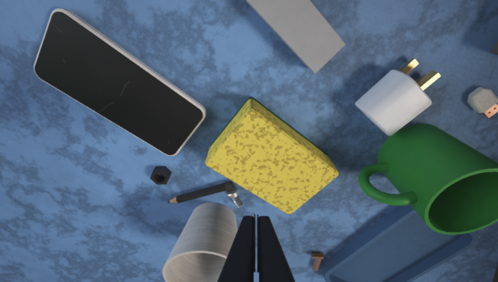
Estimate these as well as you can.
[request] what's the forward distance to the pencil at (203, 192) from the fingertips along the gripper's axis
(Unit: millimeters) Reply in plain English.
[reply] To be level with the pencil at (203, 192), the gripper must still advance 112 mm.
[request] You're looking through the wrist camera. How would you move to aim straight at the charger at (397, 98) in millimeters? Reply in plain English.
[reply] For the TCP to aim directly at the charger at (397, 98), the required in-plane correction is 117 mm right and 43 mm up.
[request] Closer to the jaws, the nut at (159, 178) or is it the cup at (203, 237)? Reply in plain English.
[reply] Of the cup at (203, 237) and the nut at (159, 178), the fingertips are closer to the cup.
